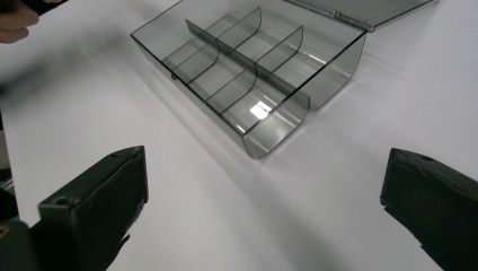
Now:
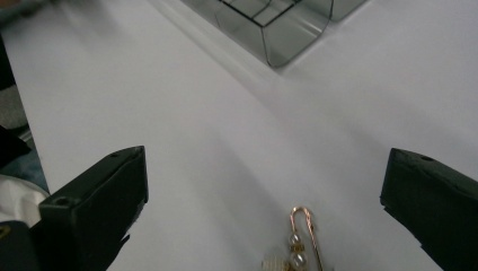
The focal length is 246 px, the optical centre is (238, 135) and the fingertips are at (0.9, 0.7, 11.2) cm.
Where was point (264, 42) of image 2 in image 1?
[245, 145]
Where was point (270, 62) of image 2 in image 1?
[252, 155]
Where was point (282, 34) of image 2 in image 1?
[262, 134]
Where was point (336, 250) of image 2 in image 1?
out of view
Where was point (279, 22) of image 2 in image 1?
[258, 127]
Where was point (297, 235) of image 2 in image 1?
out of view
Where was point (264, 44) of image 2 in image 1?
[245, 146]
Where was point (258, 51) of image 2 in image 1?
[241, 146]
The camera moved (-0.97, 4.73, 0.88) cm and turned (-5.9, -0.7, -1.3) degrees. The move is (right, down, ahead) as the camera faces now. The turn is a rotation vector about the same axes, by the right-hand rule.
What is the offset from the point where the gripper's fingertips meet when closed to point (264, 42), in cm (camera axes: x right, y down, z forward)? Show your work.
Same point in image 1: (245, 145)
Lens distortion: small
With the camera's turn undone = (245, 145) rotated by (5.9, 0.7, 1.3) degrees = (248, 120)
Parallax in y = 120 − 42 = 78 px
Pixels from centre = 120 − 135 = -15 px
Depth = (focal length × move down − pixels from centre × move ahead) ÷ parallax = (246 × 4.73 − (-15) × 0.88) ÷ 78 = (1163.58 − (-13.2)) ÷ 78 = 1176.78 ÷ 78 = 15.1 cm
Right of the camera = (x − centre x) × depth ÷ focal length = (264 − 238) × 15.1 ÷ 246 = 1.6 cm
Down from the camera = (y − centre y) × depth ÷ focal length = (42 − 135) × 15.1 ÷ 246 = -5.7 cm
From the fingertips = (right, down, depth) − fingertips = (1.6, -5.7, 15.1) − (0.9, 0.7, 11.2) = (0.7, -6.4, 3.9) cm
Between the fingers? no
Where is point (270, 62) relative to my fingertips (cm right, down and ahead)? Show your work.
Same point in image 1: (252, 155)
Lens distortion: small
With the camera's turn undone = (252, 155) rotated by (5.9, 0.7, 1.3) degrees = (255, 130)
Parallax in y = 130 − 62 = 68 px
Pixels from centre = 130 − 135 = -5 px
Depth = (focal length × move down − pixels from centre × move ahead) ÷ parallax = (246 × 4.73 − (-5) × 0.88) ÷ 68 = (1163.58 − (-4.4)) ÷ 68 = 1167.98 ÷ 68 = 17.2 cm
Right of the camera = (x − centre x) × depth ÷ focal length = (270 − 238) × 17.2 ÷ 246 = 2.2 cm
Down from the camera = (y − centre y) × depth ÷ focal length = (62 − 135) × 17.2 ÷ 246 = -5.1 cm
From the fingertips = (right, down, depth) − fingertips = (2.2, -5.1, 17.2) − (0.9, 0.7, 11.2) = (1.3, -5.8, 6.0) cm
Between the fingers? no
